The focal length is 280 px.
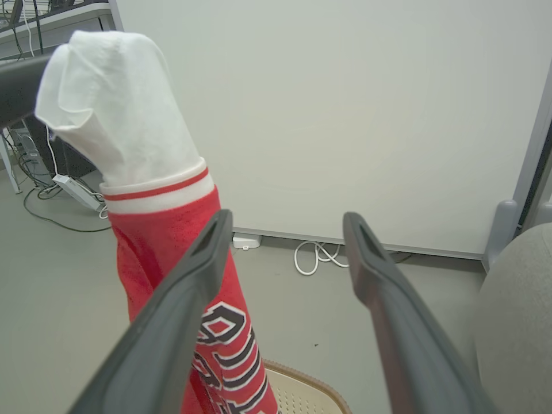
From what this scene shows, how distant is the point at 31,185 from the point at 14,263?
0.934 meters

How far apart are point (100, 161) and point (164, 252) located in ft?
0.170

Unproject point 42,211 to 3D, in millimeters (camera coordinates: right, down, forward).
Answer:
(-1164, 22, 1420)

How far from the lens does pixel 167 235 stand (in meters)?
0.142

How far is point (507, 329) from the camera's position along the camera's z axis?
0.344 metres

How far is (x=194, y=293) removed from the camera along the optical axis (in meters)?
0.073

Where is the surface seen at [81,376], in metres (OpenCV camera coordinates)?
(-0.428, 0.375, 0.619)

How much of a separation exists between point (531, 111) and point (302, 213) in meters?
0.566

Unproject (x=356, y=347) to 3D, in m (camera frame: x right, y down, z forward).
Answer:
(0.176, 0.309, 0.605)

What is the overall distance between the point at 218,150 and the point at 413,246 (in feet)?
1.998

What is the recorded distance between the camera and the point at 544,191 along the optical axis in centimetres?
57.0

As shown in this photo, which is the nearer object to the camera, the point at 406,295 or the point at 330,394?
the point at 406,295

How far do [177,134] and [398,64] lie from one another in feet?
1.882

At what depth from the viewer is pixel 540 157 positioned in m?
0.544

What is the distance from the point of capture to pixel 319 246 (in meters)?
0.896

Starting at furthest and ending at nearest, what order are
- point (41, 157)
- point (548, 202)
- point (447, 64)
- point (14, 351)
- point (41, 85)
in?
point (41, 157)
point (14, 351)
point (548, 202)
point (447, 64)
point (41, 85)

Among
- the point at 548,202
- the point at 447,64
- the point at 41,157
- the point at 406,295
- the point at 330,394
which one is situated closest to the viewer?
the point at 406,295

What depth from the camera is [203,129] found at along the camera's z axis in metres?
0.801

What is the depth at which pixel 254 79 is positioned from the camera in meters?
0.677

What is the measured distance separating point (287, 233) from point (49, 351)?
0.680m

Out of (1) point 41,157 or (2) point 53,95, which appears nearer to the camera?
(2) point 53,95

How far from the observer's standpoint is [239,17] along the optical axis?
620mm

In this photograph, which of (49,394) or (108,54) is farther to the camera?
(49,394)
